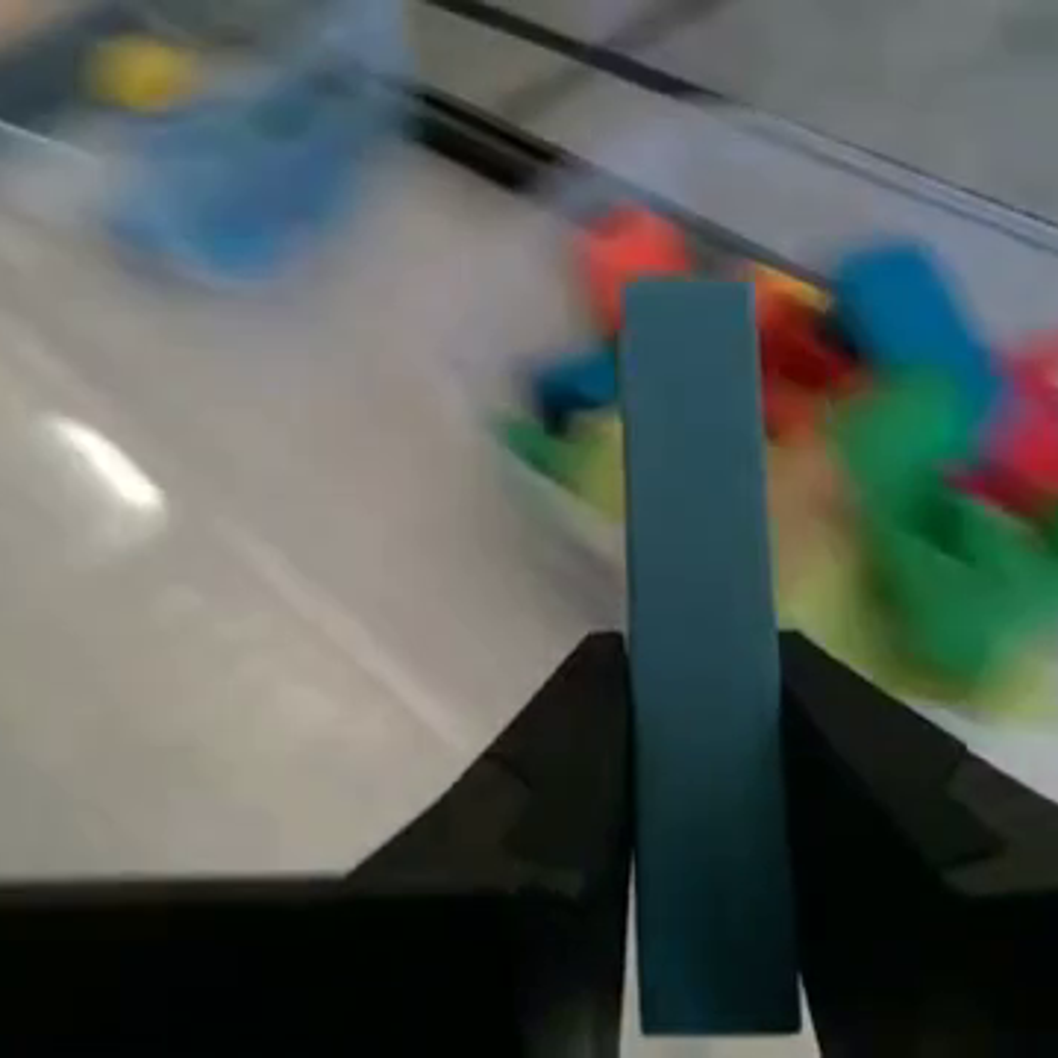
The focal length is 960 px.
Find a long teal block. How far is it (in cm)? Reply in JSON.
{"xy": [700, 636], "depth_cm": 9.1}
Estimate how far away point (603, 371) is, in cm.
28.3
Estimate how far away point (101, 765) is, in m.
0.271
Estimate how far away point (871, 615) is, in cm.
20.5
